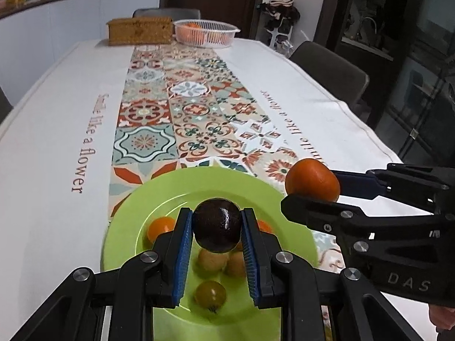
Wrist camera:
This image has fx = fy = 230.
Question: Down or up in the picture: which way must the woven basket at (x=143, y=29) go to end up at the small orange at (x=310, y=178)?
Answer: down

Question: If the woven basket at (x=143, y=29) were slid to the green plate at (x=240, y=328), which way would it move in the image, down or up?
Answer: down

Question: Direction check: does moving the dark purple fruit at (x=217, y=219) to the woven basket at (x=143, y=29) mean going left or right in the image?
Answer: left

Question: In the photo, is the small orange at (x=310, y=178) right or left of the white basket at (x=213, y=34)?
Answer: right

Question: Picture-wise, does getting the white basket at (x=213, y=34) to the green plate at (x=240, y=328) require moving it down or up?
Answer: down

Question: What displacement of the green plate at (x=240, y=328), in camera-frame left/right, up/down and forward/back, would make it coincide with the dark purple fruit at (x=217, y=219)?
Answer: left 2.0 cm, then up 11.9 cm, then back 5.1 cm

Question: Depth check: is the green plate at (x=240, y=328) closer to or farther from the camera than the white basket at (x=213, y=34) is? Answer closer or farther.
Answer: closer

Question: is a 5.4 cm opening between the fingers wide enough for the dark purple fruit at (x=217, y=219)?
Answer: yes

